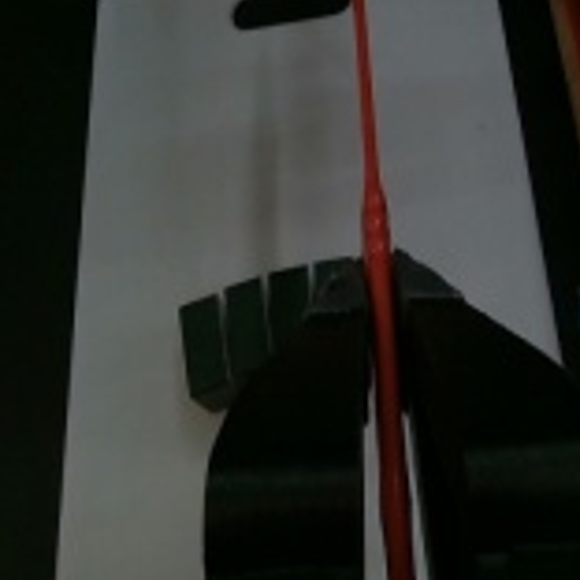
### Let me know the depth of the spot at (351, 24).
It's 0.351 m away.

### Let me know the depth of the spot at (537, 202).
It's 0.307 m away.

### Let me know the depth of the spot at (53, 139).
It's 0.372 m away.

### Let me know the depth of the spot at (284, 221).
It's 0.330 m away.

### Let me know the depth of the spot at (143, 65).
It's 0.372 m away.

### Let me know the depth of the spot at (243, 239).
It's 0.332 m away.

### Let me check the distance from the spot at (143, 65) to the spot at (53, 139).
My estimate is 0.064 m.

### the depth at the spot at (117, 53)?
It's 0.378 m away.

